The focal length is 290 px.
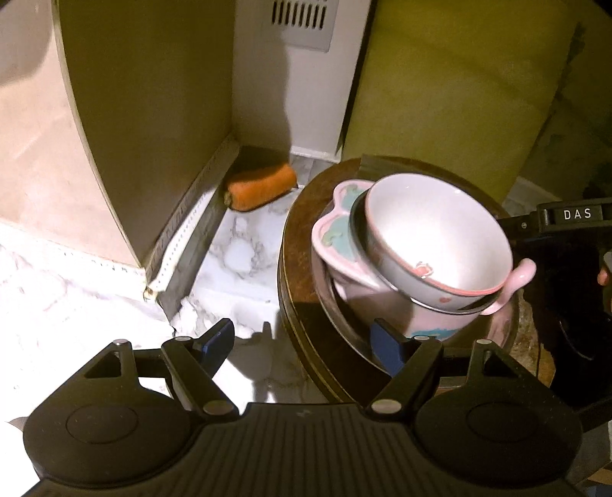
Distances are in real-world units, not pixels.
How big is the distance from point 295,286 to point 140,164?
155 millimetres

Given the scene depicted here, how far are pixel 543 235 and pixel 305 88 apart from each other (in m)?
0.293

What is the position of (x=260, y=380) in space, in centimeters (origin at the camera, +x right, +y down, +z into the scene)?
(-3.8, 11.5, 24.1)

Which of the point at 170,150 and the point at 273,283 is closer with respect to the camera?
the point at 170,150

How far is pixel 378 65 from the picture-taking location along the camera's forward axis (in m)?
0.319

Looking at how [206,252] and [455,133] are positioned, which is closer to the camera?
[206,252]

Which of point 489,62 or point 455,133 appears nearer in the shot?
point 489,62

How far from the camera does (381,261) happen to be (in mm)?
157

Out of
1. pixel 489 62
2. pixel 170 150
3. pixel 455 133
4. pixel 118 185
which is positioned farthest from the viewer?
pixel 455 133

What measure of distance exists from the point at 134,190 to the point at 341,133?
10.72 inches

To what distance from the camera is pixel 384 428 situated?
2.00 inches

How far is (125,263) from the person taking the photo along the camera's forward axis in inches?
8.27

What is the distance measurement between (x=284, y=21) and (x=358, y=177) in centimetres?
20.5

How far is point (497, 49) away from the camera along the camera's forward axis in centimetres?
25.4

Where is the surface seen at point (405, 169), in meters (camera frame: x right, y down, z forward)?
(0.139, -0.114, 0.359)

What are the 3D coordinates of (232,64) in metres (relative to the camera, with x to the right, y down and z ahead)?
(-0.082, -0.221, 0.273)

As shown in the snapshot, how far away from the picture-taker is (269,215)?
0.361 meters

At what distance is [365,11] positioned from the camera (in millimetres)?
209

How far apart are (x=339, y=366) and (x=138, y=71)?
0.246 metres

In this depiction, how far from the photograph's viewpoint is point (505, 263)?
6.18 inches

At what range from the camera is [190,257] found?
0.279 m

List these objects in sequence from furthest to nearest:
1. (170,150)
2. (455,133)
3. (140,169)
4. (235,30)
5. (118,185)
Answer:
(455,133)
(235,30)
(170,150)
(140,169)
(118,185)

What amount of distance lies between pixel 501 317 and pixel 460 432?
205 millimetres
